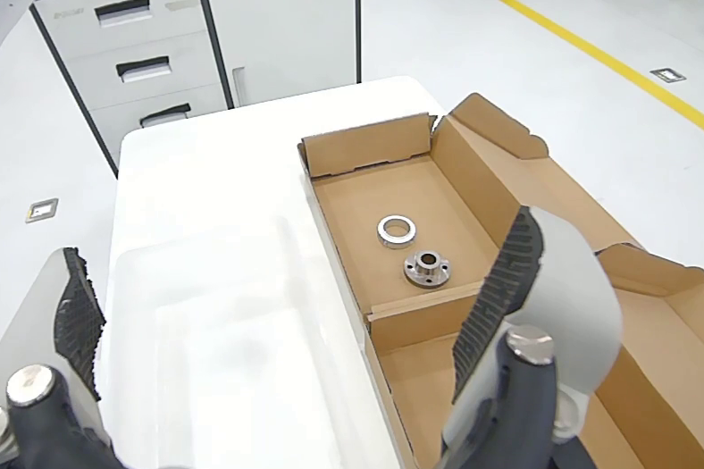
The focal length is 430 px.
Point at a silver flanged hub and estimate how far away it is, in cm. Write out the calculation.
Pixel: (427, 270)
Opposite edges: (404, 268), (449, 268)
Apparent span = 449 - 404 = 45 px
Actual span ≈ 5.6 cm
Distance from the camera = focal length · actual span / apparent span = 430 · 5.6 / 45 = 53.5 cm
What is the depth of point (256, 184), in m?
0.684
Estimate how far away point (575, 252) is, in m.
0.087
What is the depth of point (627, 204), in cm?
148.0
